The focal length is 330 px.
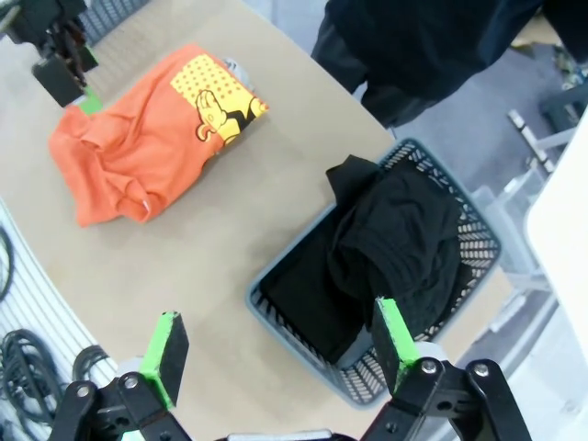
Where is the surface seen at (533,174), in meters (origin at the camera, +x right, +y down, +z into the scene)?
(1.215, -0.280, 1.380)

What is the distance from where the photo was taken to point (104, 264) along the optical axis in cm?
47.9

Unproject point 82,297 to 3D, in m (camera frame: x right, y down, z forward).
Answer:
(-0.352, 0.113, 0.471)

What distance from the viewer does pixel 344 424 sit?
19.45 inches

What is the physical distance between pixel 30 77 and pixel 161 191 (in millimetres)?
442

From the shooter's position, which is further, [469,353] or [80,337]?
[469,353]

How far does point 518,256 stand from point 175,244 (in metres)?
1.53

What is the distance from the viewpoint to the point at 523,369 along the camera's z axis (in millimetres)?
1358

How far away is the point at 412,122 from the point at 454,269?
1.30m

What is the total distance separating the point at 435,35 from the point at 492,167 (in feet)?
4.44

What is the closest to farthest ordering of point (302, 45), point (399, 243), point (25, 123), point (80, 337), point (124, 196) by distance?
point (399, 243), point (124, 196), point (25, 123), point (80, 337), point (302, 45)

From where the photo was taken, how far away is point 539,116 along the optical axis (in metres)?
1.59

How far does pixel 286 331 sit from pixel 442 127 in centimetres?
148.2

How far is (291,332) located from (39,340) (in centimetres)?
61.6

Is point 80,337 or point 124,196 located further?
point 80,337

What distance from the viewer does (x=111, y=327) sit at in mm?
473

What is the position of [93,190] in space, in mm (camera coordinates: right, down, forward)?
(-302, -58, 439)

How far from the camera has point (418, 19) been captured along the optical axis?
43.8cm

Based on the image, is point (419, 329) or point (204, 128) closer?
point (419, 329)

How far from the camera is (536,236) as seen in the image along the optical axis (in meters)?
0.56

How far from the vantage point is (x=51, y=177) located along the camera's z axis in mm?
479

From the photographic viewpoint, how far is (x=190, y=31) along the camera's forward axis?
0.52 metres

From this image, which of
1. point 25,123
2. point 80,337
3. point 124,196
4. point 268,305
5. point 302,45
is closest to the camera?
point 268,305
